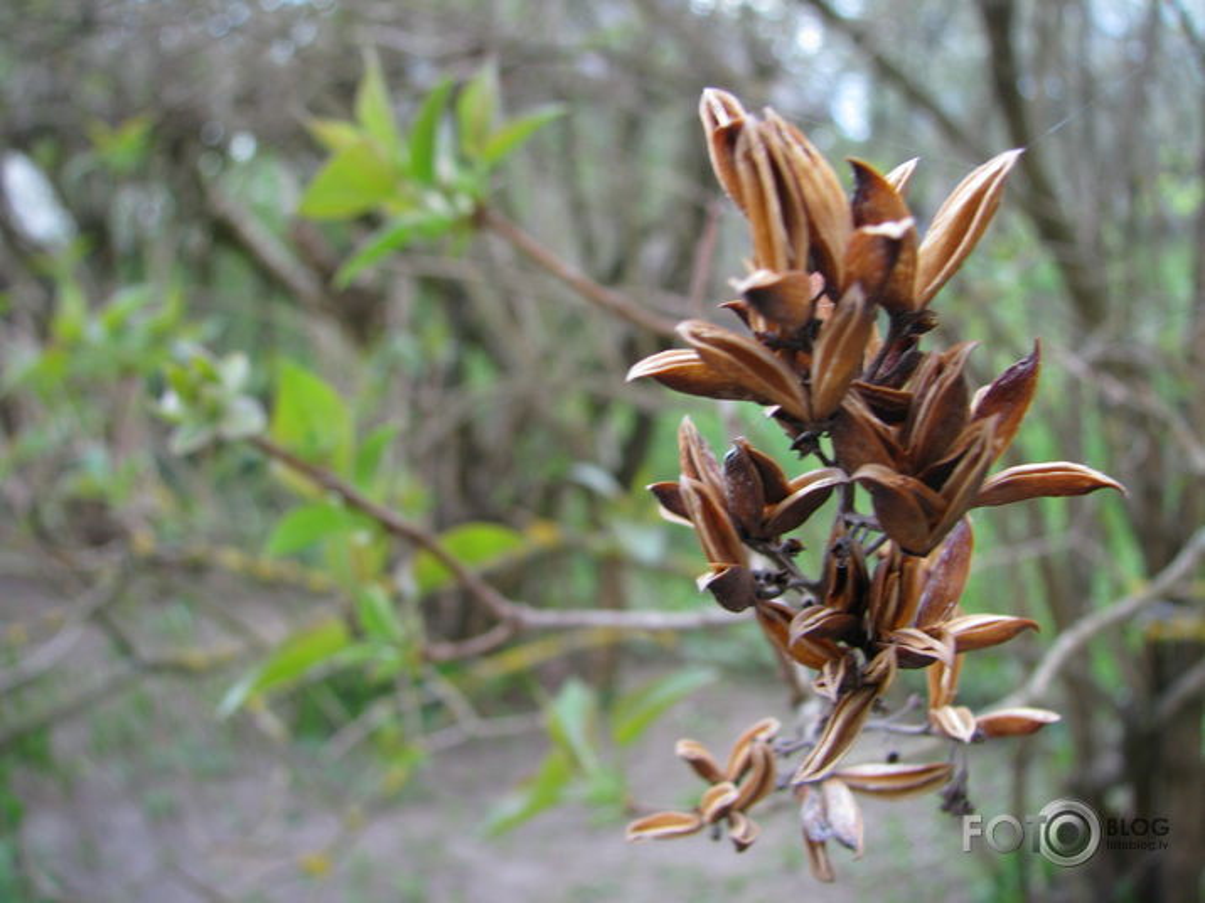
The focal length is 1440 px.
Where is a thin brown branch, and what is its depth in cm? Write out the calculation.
Pixel: (487, 592)
Edge pixels: (251, 440), (737, 622)
Apparent span = sqrt((737 - 251)^2 + (622 - 440)^2) = 519 px
Real span ≈ 7.2 cm
Depth = focal length * real span / apparent span = 1440 * 7.2 / 519 = 20.0 cm
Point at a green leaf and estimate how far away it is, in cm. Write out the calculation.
Pixel: (289, 662)
Edge pixels: (218, 710), (346, 625)
Apparent span = sqrt((346 - 218)^2 + (710 - 625)^2) = 154 px
Real span ≈ 2.4 cm
Depth = focal length * real span / apparent span = 1440 * 2.4 / 154 = 22.4 cm
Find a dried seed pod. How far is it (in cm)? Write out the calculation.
Pixel: (818, 199)
Edge pixels: (772, 112), (843, 283)
Apparent span = sqrt((843 - 772)^2 + (283 - 112)^2) = 185 px
Real span ≈ 1.4 cm
Depth = focal length * real span / apparent span = 1440 * 1.4 / 185 = 10.9 cm
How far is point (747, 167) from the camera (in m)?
0.108
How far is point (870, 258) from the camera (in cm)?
10.6
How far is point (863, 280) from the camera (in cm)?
10.6
